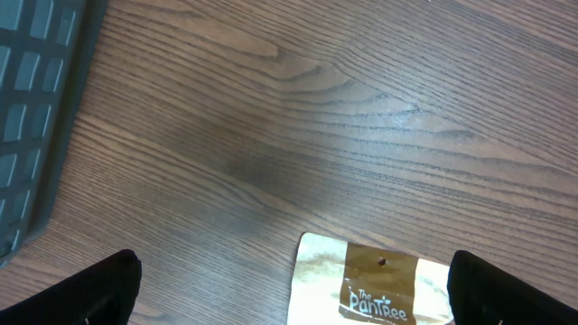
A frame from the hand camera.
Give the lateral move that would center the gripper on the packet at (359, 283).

Right 0.068 meters

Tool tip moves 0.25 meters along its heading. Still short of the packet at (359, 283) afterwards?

No

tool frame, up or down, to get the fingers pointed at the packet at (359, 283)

Down

